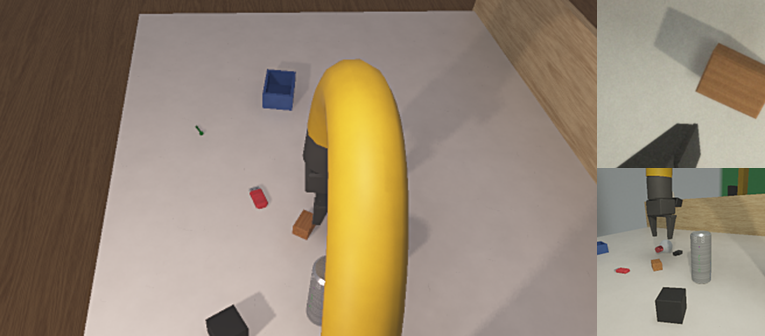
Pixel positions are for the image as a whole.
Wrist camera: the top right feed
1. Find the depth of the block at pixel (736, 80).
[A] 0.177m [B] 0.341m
A
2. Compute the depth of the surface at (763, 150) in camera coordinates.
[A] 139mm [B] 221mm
B
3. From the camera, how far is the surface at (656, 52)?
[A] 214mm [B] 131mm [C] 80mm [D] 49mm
A
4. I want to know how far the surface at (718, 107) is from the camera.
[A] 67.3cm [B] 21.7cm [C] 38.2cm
B
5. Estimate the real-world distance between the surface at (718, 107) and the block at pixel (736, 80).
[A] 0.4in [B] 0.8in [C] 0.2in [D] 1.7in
D
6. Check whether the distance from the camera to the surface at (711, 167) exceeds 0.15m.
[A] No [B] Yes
B
